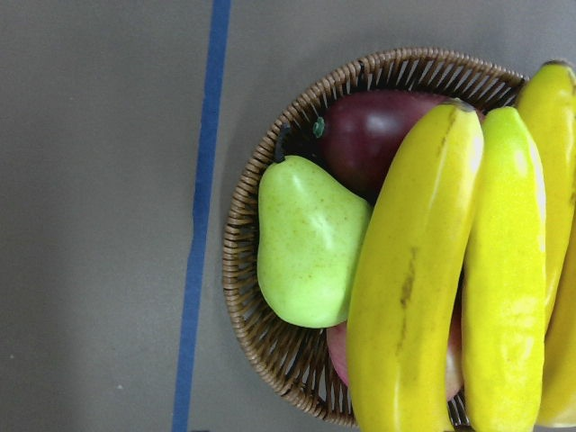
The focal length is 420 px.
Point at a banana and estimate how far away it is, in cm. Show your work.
Pixel: (410, 258)
Edge pixels: (358, 260), (460, 271)
Apparent span = √((460 - 358)² + (271 - 260)²) = 103 px
Real span ≈ 4.3 cm
Depth = focal length · real span / apparent span = 420 · 4.3 / 103 = 17.5 cm
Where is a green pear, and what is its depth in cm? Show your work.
Pixel: (312, 220)
Edge pixels: (286, 321), (322, 169)
Apparent span = √((322 - 286)² + (321 - 169)²) = 156 px
Real span ≈ 7.9 cm
Depth = focal length · real span / apparent span = 420 · 7.9 / 156 = 21.3 cm
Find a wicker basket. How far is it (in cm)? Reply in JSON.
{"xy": [286, 353], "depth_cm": 25.2}
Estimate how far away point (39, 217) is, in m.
0.231
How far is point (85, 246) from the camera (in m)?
0.240
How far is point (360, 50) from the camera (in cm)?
26.0
